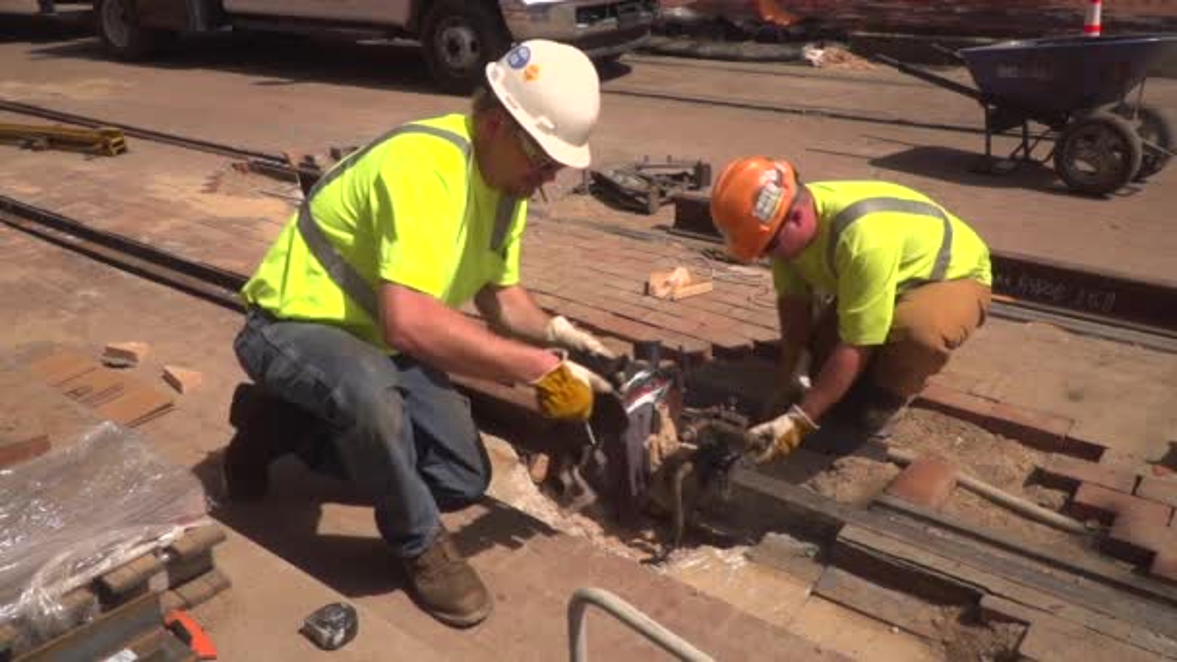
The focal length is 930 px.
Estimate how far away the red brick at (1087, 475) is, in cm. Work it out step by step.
Endpoints: (1039, 461), (1136, 483)
Actual size: about 37.6 cm
Apparent size = sqrt((1136 - 1039)^2 + (483 - 461)^2) = 99 px
Distance from the camera = focal length * actual size / apparent size = 930 * 37.6 / 99 = 353.2 cm
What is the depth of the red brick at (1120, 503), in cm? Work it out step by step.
Endpoints: (1070, 496), (1172, 521)
Actual size: about 37.1 cm
Apparent size = sqrt((1172 - 1070)^2 + (521 - 496)^2) = 105 px
Distance from the camera = focal length * actual size / apparent size = 930 * 37.1 / 105 = 328.6 cm
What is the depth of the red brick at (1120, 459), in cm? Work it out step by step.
Endpoints: (1102, 454), (1147, 468)
Actual size: about 18.7 cm
Apparent size = sqrt((1147 - 1102)^2 + (468 - 454)^2) = 47 px
Distance from the camera = focal length * actual size / apparent size = 930 * 18.7 / 47 = 370.0 cm
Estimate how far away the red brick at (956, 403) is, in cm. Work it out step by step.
Endpoints: (917, 396), (986, 417)
Actual size: about 30.6 cm
Apparent size = sqrt((986 - 917)^2 + (417 - 396)^2) = 72 px
Distance from the camera = focal length * actual size / apparent size = 930 * 30.6 / 72 = 395.2 cm
